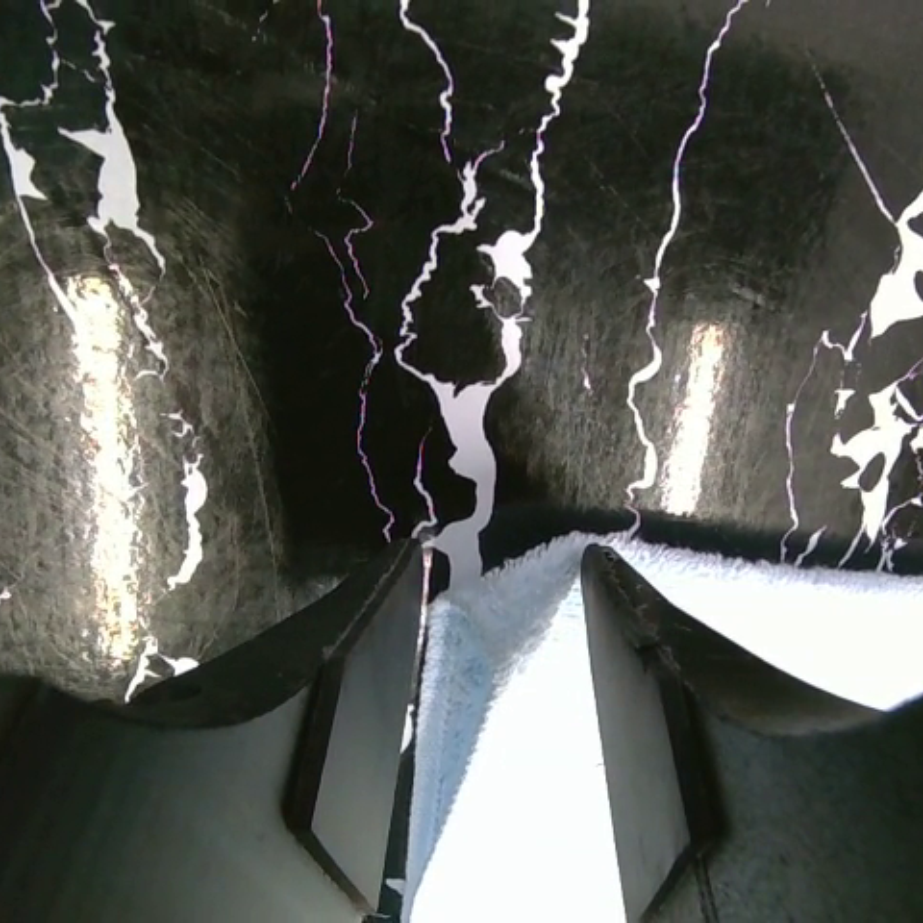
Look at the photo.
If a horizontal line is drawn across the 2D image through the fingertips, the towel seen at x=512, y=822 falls below it.
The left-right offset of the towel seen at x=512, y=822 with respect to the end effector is 0.003 meters right.
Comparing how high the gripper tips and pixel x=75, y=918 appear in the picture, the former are higher.
